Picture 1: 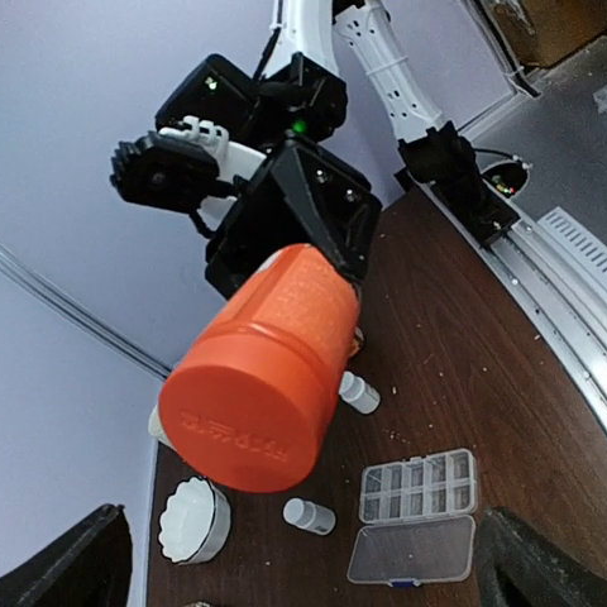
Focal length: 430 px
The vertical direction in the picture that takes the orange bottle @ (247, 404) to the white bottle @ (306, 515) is down.
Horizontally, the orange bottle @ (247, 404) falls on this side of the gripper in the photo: left
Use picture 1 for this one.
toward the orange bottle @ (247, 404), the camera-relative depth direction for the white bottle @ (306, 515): closer
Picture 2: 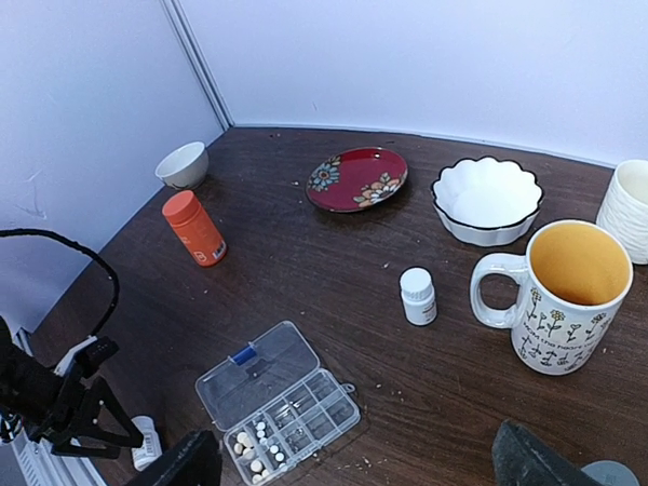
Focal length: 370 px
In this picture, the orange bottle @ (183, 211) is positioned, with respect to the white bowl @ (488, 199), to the left.
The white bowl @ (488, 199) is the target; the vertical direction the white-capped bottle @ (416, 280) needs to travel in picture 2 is up.
